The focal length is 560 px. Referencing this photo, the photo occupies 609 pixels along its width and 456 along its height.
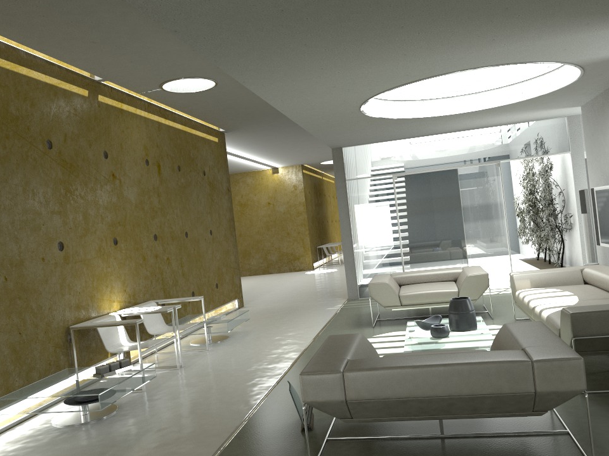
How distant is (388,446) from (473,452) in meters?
0.50

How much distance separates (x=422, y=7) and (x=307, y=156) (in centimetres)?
1205

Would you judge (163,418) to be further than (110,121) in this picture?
No

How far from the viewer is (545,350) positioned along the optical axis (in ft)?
9.88

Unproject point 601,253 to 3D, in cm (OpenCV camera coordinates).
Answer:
(430, 36, 817)

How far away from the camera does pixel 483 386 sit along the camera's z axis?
2.92 meters

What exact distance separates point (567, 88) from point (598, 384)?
163 inches

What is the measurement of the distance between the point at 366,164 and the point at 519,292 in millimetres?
4345

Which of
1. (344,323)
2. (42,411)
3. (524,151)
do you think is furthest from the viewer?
(524,151)

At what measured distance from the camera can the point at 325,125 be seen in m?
7.53

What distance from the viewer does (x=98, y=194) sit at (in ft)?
20.4

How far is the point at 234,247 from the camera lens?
412 inches

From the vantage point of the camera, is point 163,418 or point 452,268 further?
point 452,268

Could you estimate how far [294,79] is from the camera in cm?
503

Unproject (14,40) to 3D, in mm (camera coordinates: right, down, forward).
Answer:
(-2568, -1659, 4971)

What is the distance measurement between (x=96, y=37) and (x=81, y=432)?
341cm

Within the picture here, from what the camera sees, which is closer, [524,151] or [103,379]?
[103,379]

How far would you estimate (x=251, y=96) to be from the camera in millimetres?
7991

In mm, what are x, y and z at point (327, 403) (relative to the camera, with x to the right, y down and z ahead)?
(128, 971, 3103)

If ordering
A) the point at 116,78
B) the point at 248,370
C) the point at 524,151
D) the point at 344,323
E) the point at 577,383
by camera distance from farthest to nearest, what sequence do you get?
the point at 524,151
the point at 344,323
the point at 116,78
the point at 248,370
the point at 577,383

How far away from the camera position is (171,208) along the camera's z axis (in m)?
8.01

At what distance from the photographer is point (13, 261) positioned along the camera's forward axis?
483 cm

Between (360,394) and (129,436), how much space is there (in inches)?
78.6
